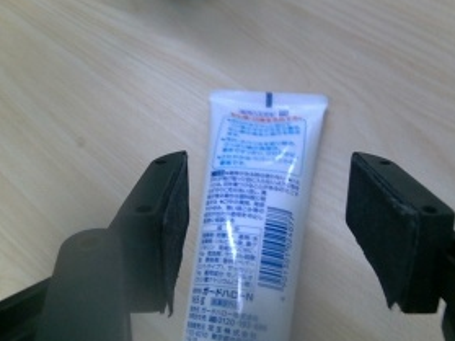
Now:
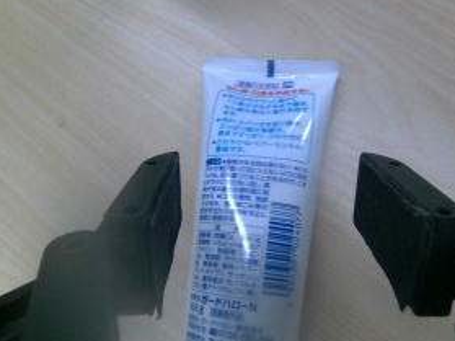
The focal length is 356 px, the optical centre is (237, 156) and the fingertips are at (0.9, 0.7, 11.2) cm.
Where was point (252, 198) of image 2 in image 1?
[250, 203]
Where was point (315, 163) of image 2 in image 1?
[306, 178]
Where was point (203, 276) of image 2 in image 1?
[204, 271]
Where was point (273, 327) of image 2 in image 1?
[267, 316]
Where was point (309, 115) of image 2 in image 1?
[301, 137]
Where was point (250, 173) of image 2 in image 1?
[249, 183]
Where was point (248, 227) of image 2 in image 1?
[247, 227]
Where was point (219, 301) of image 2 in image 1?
[219, 291]
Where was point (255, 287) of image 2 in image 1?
[251, 280]
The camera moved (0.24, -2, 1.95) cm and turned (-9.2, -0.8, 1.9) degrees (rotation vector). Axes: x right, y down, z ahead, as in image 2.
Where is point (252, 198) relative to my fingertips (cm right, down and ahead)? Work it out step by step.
Same point in image 1: (250, 203)
Lens distortion: small
Without the rotation = (250, 203) rotated by (9.2, 0.8, -1.9) degrees = (255, 145)
Disparity in y = 145 - 198 = -53 px
Pixels from centre = 145 - 156 = -11 px
Depth = (focal length × move down - pixels from centre × move ahead) / disparity = (356 × (-2) - (-11) × 1.95) / (-53) = (-712 - (-21.45)) / (-53) = -690.55 / (-53) = 13.0 cm
Right of the camera = (x - centre x) × depth / focal length = (252 - 237) × 13.0 / 356 = 0.5 cm
Down from the camera = (y - centre y) × depth / focal length = (198 - 156) × 13.0 / 356 = 1.5 cm
Offset = (right, down, depth) - fingertips = (0.5, 1.5, 13.0) - (0.9, 0.7, 11.2) = (-0.4, 0.8, 1.8) cm
Between the fingers? maybe
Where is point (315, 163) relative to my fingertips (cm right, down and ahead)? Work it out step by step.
Same point in image 1: (306, 178)
Lens distortion: small
Without the rotation = (306, 178) rotated by (9.2, 0.8, -1.9) degrees = (311, 118)
Disparity in y = 118 - 163 = -45 px
Pixels from centre = 118 - 156 = -38 px
Depth = (focal length × move down - pixels from centre × move ahead) / disparity = (356 × (-2) - (-38) × 1.95) / (-45) = (-712 - (-74.1)) / (-45) = -637.9 / (-45) = 14.2 cm
Right of the camera = (x - centre x) × depth / focal length = (315 - 237) × 14.2 / 356 = 3.1 cm
Down from the camera = (y - centre y) × depth / focal length = (163 - 156) × 14.2 / 356 = 0.3 cm
Offset = (right, down, depth) - fingertips = (3.1, 0.3, 14.2) - (0.9, 0.7, 11.2) = (2.2, -0.4, 3.0) cm
Between the fingers? no
